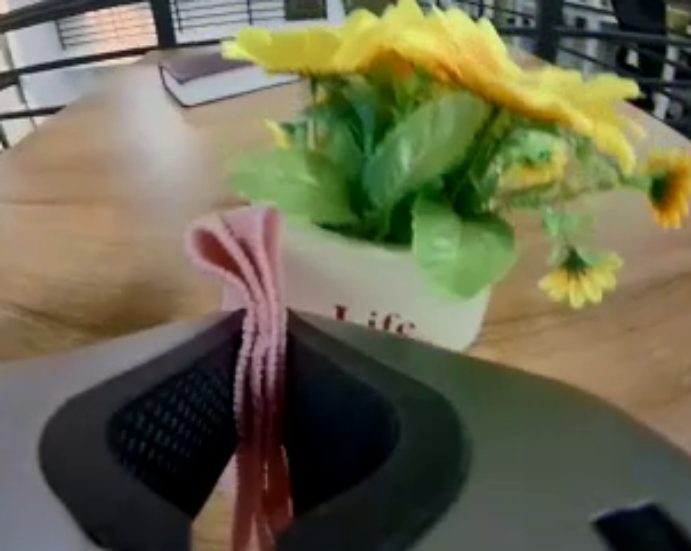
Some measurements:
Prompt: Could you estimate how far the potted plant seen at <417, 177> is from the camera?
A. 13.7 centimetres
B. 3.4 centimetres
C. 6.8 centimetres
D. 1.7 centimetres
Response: A. 13.7 centimetres

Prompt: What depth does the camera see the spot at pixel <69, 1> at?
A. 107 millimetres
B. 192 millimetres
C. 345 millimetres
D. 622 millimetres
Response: D. 622 millimetres

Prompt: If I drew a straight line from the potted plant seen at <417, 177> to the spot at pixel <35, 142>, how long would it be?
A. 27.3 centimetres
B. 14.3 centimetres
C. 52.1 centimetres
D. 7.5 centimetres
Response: C. 52.1 centimetres

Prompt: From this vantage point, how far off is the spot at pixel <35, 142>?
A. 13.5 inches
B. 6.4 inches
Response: A. 13.5 inches

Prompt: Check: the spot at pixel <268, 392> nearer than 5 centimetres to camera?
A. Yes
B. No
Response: B. No

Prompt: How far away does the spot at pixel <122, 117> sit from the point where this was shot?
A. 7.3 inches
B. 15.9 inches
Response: B. 15.9 inches

